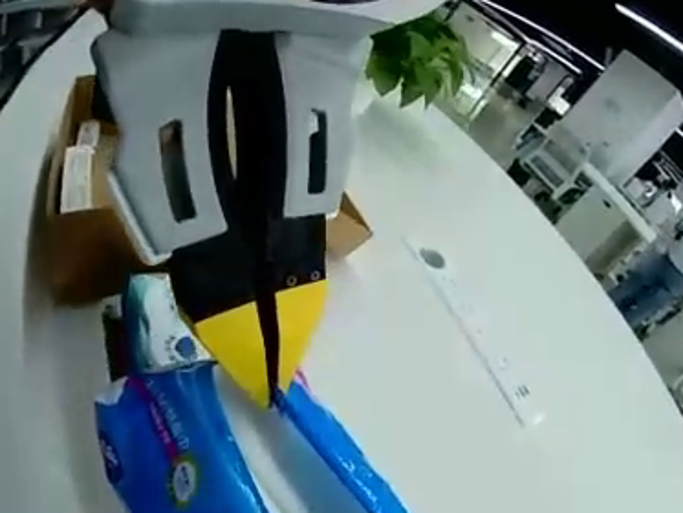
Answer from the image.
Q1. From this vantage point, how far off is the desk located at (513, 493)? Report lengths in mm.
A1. 288 millimeters

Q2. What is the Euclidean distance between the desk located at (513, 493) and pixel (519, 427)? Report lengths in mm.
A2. 82 millimeters

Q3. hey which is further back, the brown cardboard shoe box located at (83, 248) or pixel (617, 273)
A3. pixel (617, 273)

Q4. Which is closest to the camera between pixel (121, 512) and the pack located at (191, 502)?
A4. the pack located at (191, 502)

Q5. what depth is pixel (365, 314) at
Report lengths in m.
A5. 0.385 meters

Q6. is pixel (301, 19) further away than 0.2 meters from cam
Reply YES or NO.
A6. NO

